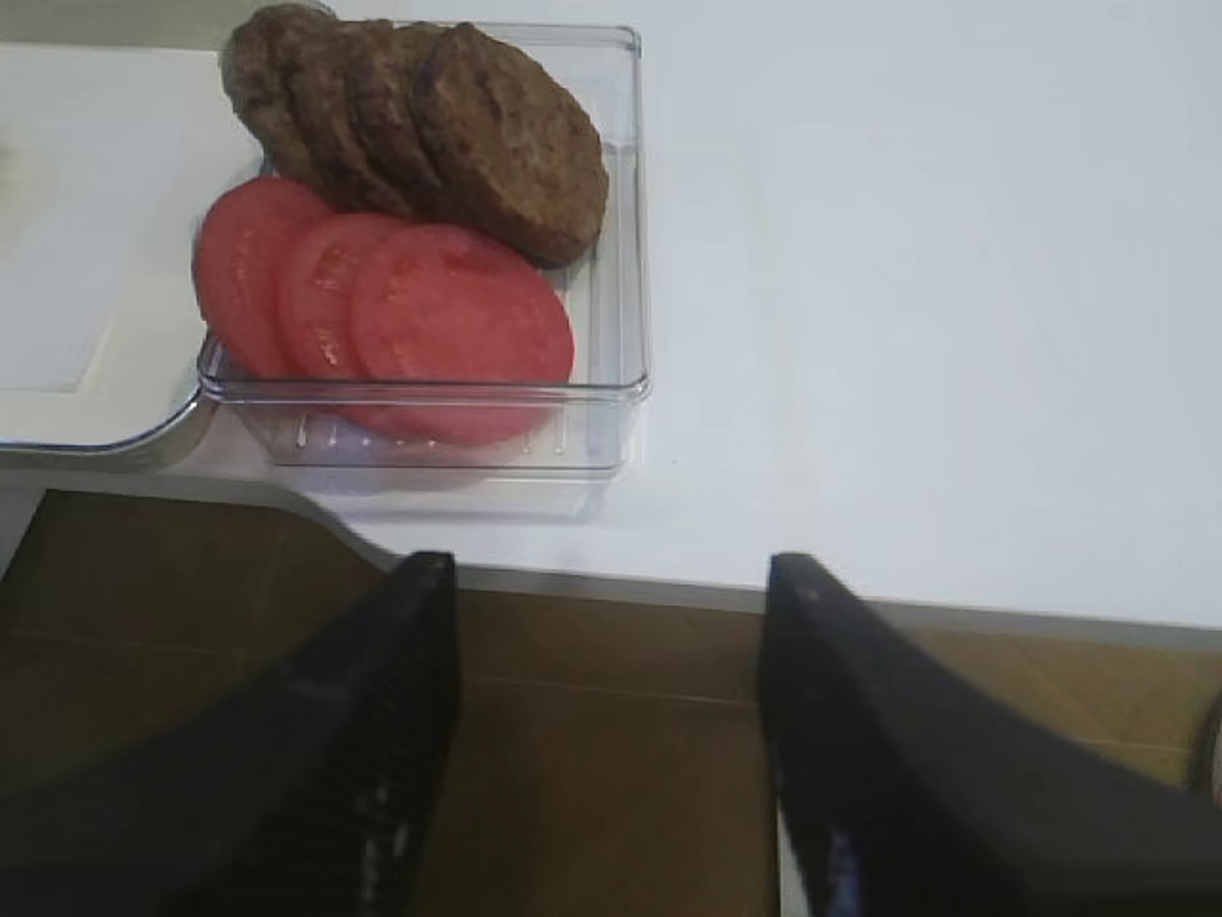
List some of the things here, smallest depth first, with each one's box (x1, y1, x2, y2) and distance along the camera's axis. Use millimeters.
- red tomato slice: [195, 178, 332, 376], 287 mm
- red tomato slice: [279, 214, 409, 378], 296 mm
- red tomato slice: [351, 225, 575, 445], 310 mm
- brown meat patty: [220, 4, 336, 197], 319 mm
- brown meat patty: [283, 21, 418, 218], 323 mm
- brown meat patty: [346, 23, 449, 218], 325 mm
- clear plastic container: [199, 25, 651, 478], 328 mm
- brown meat patty: [411, 23, 609, 264], 346 mm
- white tray: [0, 44, 260, 451], 396 mm

